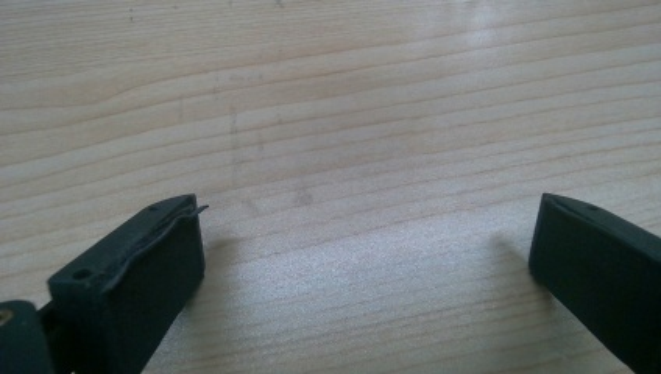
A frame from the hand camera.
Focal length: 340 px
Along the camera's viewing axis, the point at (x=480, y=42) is 0.139 meters out.
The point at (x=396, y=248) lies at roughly 0.104 meters from the camera.
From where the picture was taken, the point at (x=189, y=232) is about 0.080 meters away.
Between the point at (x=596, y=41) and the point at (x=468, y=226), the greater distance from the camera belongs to the point at (x=596, y=41).
